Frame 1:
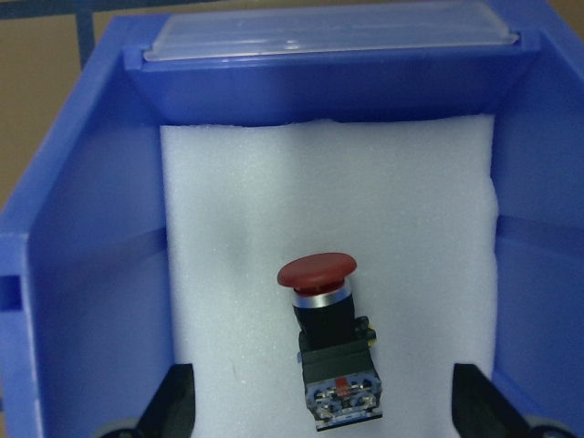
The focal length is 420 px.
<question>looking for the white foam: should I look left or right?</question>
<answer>right</answer>
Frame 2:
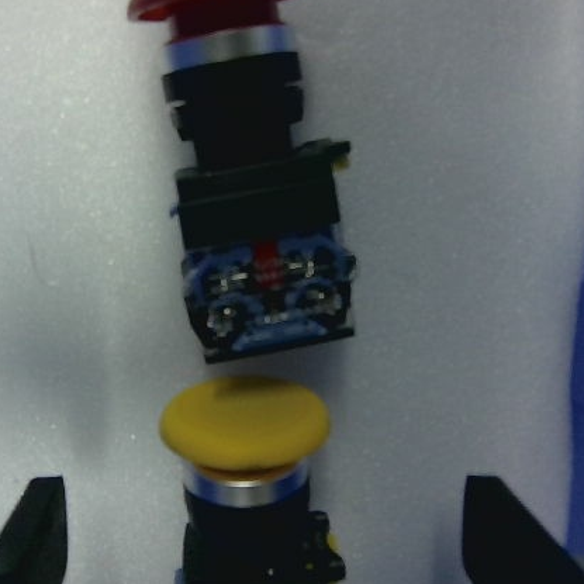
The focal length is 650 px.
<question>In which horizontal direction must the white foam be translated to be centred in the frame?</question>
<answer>left</answer>
